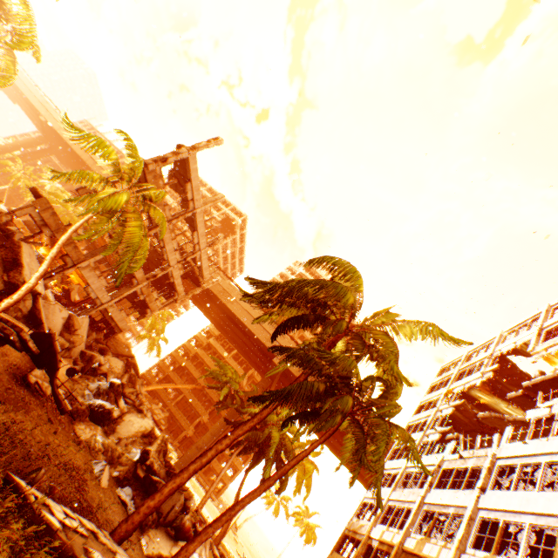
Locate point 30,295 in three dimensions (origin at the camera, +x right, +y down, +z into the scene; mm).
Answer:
(-12301, 800, 13836)

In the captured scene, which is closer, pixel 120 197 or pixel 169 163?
pixel 120 197

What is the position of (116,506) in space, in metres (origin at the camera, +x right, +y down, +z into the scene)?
(-5.87, 8.20, 10.07)

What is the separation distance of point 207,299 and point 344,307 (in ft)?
122

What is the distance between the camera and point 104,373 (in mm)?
19094

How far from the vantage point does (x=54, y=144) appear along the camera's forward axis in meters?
61.9

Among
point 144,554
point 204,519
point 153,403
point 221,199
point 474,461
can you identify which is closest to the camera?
point 144,554

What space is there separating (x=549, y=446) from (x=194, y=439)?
49.0 m

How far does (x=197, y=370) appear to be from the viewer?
50688 millimetres

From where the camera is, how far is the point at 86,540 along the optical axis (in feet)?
21.7

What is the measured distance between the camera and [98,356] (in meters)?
19.9

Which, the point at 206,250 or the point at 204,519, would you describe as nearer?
the point at 204,519

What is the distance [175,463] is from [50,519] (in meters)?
31.3

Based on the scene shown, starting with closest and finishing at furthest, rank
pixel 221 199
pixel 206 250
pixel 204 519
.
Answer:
pixel 204 519 → pixel 221 199 → pixel 206 250

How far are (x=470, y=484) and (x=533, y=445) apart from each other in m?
7.58

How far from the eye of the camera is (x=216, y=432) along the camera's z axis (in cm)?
3353

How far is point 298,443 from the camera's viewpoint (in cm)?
3509

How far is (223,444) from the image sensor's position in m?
9.24

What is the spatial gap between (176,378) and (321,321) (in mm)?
46020

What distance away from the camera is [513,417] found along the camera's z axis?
803 inches

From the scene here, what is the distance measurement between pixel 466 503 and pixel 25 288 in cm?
2359

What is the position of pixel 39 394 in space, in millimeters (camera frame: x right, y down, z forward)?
(-9087, 4386, 10594)

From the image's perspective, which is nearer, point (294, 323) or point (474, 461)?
point (294, 323)
